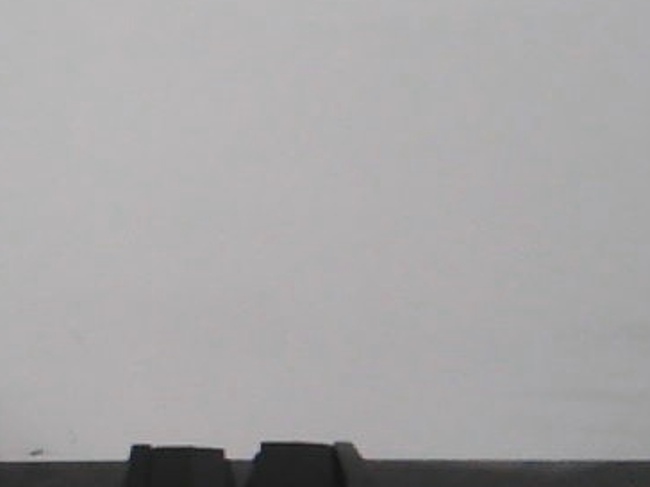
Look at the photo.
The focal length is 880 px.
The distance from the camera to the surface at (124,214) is seventy-six centimetres.
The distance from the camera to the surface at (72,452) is seventy-eight centimetres.
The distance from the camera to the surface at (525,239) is eighty centimetres.
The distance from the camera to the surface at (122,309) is seventy-seven centimetres.
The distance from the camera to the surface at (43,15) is seventy-four centimetres.
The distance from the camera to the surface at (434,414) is eighty-one centimetres.
